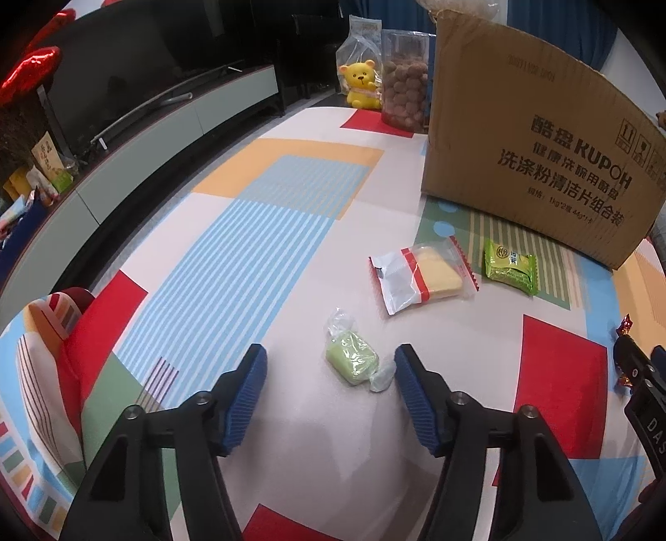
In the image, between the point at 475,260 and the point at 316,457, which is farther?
the point at 475,260

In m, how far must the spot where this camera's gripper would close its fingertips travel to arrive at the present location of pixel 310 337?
0.013

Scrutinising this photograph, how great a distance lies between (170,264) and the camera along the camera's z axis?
17.6cm

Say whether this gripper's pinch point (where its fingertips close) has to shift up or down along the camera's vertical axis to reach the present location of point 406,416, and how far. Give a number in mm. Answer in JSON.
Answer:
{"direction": "down", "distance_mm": 30}

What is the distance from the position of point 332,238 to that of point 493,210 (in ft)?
0.437

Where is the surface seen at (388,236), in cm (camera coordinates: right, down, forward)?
(4.0, -3.2, 17.3)

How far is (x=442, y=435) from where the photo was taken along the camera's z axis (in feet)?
0.202

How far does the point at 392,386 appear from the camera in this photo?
11.7 centimetres

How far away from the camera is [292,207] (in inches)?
7.83

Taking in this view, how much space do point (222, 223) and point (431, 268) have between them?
0.164 metres

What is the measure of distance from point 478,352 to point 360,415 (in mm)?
73

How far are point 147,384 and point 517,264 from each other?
0.250 m

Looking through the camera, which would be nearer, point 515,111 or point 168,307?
point 515,111

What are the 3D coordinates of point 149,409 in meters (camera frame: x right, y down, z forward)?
(-0.109, 0.076, 0.112)

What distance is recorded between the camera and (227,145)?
1.226 metres

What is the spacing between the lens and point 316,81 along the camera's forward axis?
1674mm

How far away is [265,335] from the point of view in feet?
0.453

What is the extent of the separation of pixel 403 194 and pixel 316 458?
7.81 inches

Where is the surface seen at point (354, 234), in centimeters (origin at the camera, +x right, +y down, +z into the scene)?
(1.7, -3.4, 17.7)

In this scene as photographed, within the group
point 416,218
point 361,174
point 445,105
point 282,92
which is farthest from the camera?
point 282,92

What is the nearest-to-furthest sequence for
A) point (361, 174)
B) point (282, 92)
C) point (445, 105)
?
point (445, 105)
point (361, 174)
point (282, 92)

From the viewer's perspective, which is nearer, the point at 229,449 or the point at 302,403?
the point at 229,449

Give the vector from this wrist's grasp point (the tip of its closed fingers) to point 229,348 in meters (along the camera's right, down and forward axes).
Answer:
(-0.057, 0.003, 0.004)

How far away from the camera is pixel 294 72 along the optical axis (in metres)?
1.372

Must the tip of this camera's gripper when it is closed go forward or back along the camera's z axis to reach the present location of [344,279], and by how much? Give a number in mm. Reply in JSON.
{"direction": "forward", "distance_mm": 25}

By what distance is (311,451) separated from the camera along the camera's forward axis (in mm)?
101

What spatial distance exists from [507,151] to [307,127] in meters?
0.262
